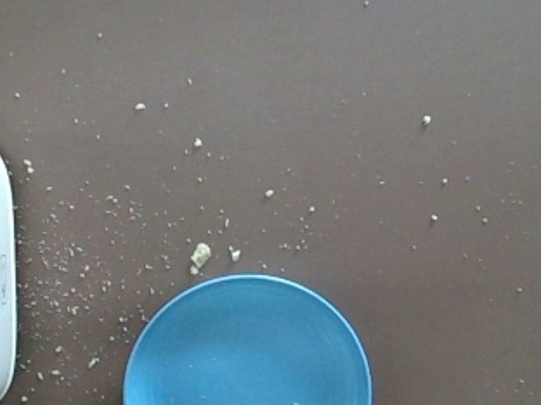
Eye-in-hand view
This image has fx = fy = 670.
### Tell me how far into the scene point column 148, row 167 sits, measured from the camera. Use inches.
That's 21.1 inches.

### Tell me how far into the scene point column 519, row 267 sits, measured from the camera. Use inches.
That's 22.5 inches.

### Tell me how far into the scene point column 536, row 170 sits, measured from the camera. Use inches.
That's 22.4 inches.

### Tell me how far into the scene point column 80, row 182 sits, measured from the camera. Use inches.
That's 20.9 inches.

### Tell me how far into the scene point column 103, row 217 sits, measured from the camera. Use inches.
That's 21.0 inches.

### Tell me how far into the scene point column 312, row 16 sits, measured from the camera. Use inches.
That's 21.4 inches.

